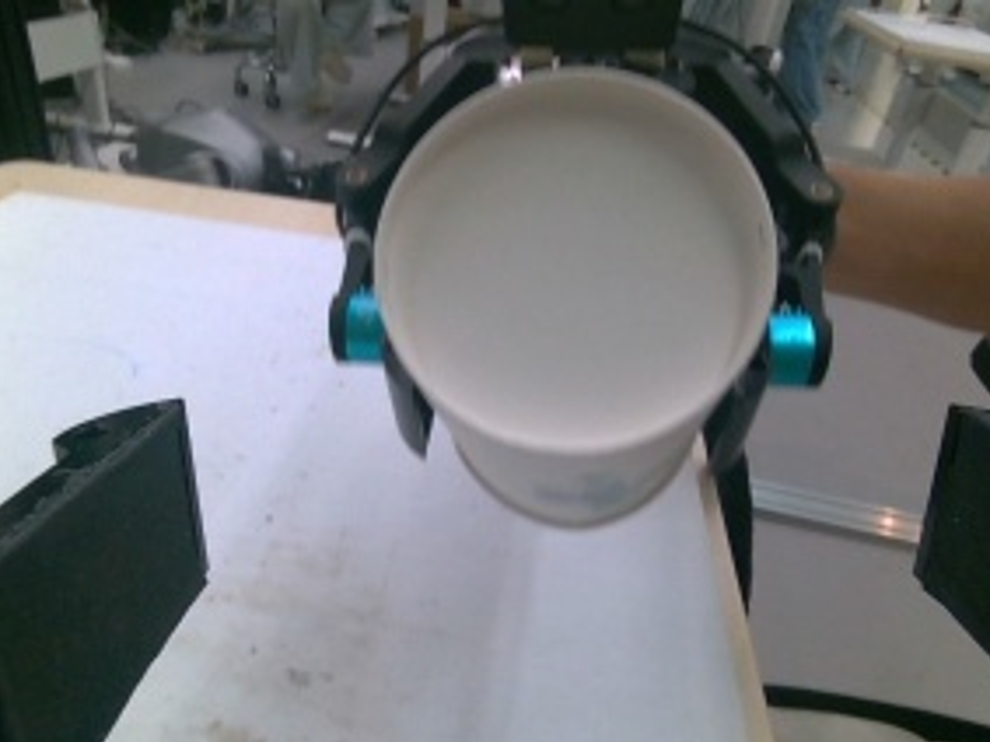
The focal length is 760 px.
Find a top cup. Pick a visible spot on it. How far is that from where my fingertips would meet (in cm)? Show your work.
Where the fingertips would meet: at (559, 462), depth: about 11.2 cm
Top cup: at (578, 246), depth: about 11.1 cm
Forward = object depth - fingertip depth = 11.1 - 11.2 = -0.1 cm
Right of the fingertips: about 0.3 cm
Down from the fingertips: about -3.1 cm
Distance = sqrt(forward^2 + right^2 + down^2) = sqrt((-0.1)^2 + 0.3^2 + (-3.1)^2) = 3.1 cm
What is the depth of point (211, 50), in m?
3.636
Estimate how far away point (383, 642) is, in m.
0.286
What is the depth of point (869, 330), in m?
2.043
